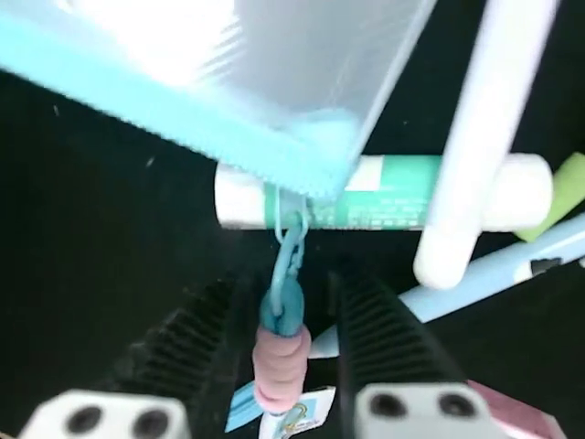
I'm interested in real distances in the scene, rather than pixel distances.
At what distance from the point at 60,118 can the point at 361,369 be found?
9.9 centimetres

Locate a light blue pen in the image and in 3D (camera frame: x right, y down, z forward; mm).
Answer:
[512,265], at (59, 13, 115)

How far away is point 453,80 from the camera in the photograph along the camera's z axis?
102 millimetres

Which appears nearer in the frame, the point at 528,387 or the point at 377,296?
the point at 377,296

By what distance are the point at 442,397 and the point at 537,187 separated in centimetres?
5.5

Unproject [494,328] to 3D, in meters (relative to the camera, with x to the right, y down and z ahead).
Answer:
(0.064, 0.036, 0.137)

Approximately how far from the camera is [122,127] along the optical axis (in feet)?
0.36

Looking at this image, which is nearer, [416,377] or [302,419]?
[416,377]

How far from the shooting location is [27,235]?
4.95 inches

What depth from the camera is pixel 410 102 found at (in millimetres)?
104

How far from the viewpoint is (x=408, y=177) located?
0.344 feet

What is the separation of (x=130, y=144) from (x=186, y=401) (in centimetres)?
6.8

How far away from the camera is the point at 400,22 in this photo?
0.315ft

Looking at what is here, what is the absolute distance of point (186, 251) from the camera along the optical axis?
4.97 inches

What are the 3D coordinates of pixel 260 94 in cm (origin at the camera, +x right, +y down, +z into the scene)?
(-1.0, -3.1, 10.3)

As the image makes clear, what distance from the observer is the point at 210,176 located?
4.56 inches

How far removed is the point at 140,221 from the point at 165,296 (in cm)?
2.8

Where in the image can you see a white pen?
[475,138]

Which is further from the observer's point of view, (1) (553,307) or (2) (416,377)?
(1) (553,307)
